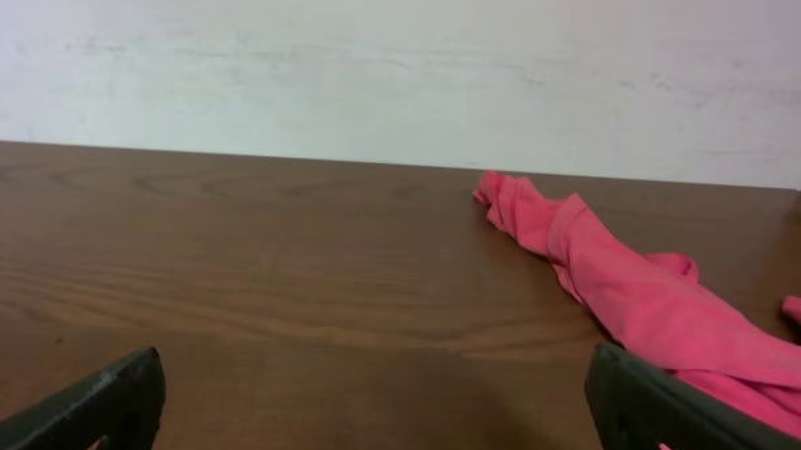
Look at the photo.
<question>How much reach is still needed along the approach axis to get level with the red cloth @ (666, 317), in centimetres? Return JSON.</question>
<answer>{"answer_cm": 17.0}</answer>
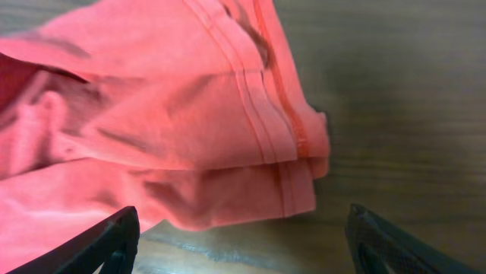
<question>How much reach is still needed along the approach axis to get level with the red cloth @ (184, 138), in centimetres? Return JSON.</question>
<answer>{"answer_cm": 7.8}</answer>
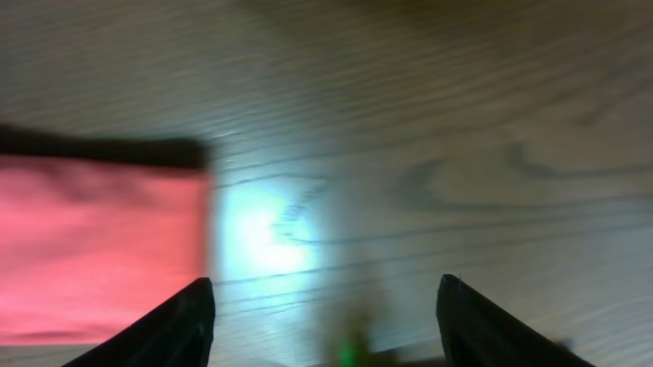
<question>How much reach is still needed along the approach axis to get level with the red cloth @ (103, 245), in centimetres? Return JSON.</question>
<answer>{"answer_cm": 10.6}</answer>
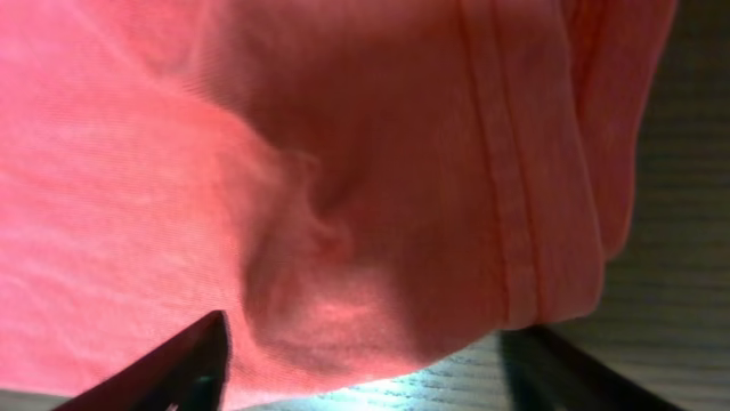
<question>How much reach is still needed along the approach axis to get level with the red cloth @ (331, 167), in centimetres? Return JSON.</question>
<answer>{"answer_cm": 1.3}</answer>
